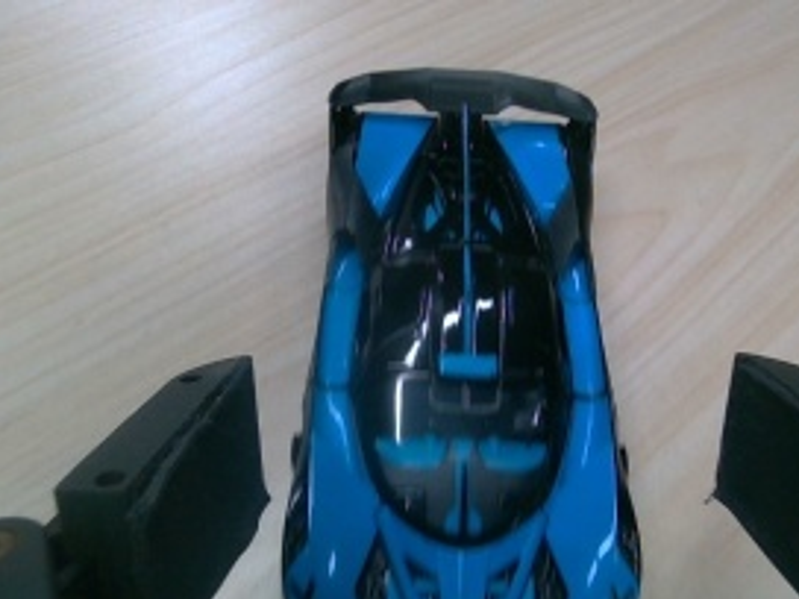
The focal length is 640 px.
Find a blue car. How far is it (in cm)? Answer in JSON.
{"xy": [462, 544], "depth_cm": 11.8}
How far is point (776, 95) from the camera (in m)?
0.224
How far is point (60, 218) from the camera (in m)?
0.177
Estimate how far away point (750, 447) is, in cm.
8.8
